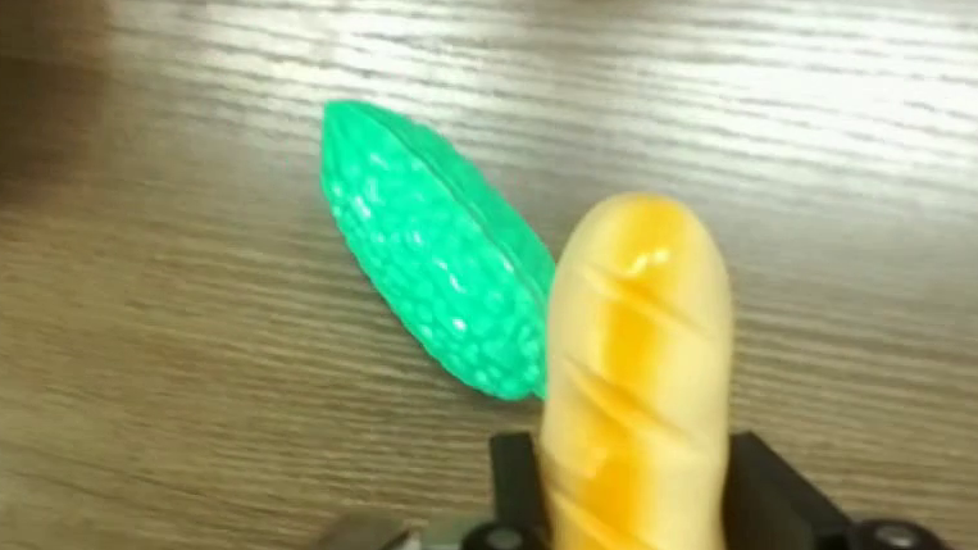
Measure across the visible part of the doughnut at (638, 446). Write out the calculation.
Physical span: about 3.1 cm
Edges: (538, 442), (728, 448)
Apparent span = sqrt((728 - 538)^2 + (448 - 442)^2) = 190 px
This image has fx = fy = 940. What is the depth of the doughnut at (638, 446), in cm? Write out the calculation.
Depth = focal length * physical span / apparent span = 940 * 3.1 / 190 = 15.3 cm
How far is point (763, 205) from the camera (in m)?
0.27
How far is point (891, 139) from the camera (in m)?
0.27
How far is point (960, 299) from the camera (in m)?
0.27
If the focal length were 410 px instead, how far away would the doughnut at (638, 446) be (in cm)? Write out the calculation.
Depth = focal length * physical span / apparent span = 410 * 3.1 / 190 = 6.7 cm
